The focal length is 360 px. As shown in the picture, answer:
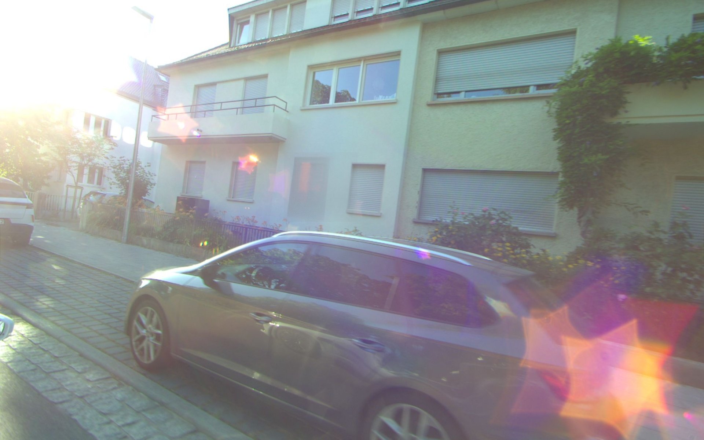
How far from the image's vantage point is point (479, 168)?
8.88 metres

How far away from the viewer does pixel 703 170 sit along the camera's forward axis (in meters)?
6.90

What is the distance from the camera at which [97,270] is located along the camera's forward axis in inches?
293

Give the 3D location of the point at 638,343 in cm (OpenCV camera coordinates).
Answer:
(421, 161, 534)

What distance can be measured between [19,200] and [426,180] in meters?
10.0

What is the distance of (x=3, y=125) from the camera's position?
20.8 meters

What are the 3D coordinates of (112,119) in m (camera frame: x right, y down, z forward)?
(-14.96, -6.59, 22.42)

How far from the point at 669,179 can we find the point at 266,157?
430 inches

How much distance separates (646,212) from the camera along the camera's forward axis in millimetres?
7123

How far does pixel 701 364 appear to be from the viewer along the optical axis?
4646 mm

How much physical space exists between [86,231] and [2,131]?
10.0 meters

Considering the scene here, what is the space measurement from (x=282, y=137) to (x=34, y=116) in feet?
60.3

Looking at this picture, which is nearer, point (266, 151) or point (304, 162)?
point (304, 162)

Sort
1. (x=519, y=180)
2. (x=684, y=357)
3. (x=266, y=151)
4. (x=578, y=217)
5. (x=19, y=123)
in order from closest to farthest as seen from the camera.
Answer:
(x=684, y=357)
(x=578, y=217)
(x=519, y=180)
(x=266, y=151)
(x=19, y=123)

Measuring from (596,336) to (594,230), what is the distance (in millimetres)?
2462

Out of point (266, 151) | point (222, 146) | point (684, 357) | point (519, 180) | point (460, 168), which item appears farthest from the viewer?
point (222, 146)

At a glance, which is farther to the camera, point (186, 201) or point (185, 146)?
point (185, 146)

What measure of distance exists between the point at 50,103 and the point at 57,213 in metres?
7.37

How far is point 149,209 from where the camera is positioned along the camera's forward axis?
550 inches

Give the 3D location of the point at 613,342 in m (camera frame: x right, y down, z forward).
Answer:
(3.84, 1.60, 5.35)

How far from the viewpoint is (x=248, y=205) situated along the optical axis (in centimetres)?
1301

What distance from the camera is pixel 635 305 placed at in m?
5.21

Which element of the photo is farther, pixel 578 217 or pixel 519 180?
pixel 519 180
